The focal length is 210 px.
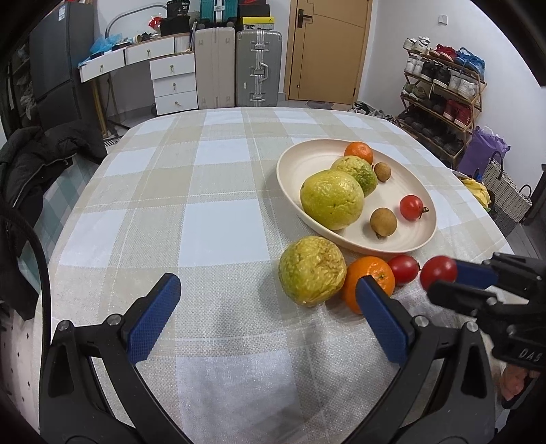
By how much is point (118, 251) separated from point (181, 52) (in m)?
1.96

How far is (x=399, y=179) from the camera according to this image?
0.30 metres

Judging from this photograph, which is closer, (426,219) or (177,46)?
(426,219)

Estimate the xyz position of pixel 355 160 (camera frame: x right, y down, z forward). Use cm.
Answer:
(10.8, -6.7, 23.9)

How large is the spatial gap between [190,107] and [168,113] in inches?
9.14

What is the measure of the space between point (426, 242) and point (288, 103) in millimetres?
3007

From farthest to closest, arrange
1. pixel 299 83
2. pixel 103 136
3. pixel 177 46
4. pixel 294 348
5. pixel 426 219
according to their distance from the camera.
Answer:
pixel 299 83, pixel 103 136, pixel 177 46, pixel 426 219, pixel 294 348

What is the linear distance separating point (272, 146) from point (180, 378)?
0.36 m

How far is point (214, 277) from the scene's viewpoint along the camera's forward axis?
184 millimetres

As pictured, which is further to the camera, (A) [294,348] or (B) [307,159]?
(B) [307,159]

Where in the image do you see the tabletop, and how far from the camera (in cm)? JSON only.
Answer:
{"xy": [218, 219], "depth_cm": 23.7}

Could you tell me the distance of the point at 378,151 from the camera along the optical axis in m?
0.33

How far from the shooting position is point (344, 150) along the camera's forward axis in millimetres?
341

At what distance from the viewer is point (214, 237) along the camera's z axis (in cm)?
21.7

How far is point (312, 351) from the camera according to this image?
0.461 ft

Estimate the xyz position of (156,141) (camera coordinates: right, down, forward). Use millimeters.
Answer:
(-233, -153, 375)

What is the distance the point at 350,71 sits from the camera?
2.61 m

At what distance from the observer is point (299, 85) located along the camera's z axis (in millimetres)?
2723
